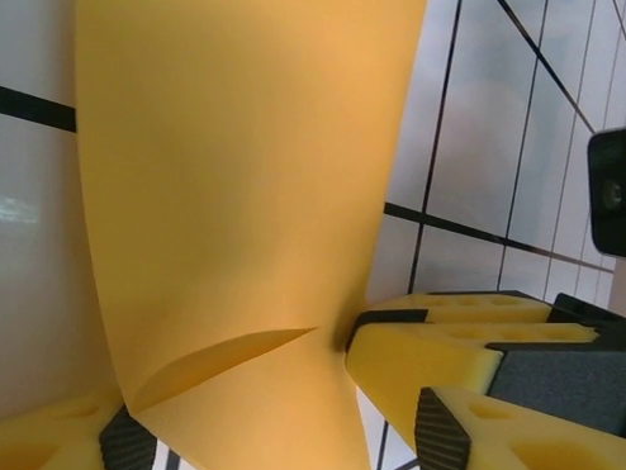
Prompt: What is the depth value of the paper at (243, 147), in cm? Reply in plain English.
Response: The paper at (243, 147) lies at roughly 10.8 centimetres from the camera.

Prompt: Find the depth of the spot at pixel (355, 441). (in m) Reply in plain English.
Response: The z-distance from the camera to the spot at pixel (355, 441) is 0.160 metres.

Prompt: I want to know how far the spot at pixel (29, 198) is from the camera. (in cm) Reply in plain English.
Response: From the viewpoint of this photo, the spot at pixel (29, 198) is 7.8 centimetres away.

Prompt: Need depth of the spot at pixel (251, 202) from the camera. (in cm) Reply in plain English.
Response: The spot at pixel (251, 202) sits 11.3 centimetres from the camera.

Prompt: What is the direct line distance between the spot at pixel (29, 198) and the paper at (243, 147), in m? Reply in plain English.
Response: The spot at pixel (29, 198) and the paper at (243, 147) sit about 0.045 metres from each other.

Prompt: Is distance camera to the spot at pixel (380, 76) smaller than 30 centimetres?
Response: Yes.

